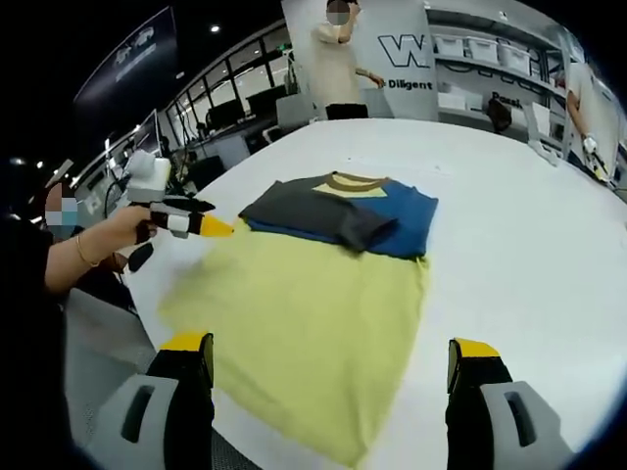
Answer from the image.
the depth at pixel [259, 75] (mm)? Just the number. 2750
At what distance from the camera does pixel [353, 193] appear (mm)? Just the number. 376
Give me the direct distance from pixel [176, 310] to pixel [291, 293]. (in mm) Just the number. 199
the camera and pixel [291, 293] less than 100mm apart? Nope
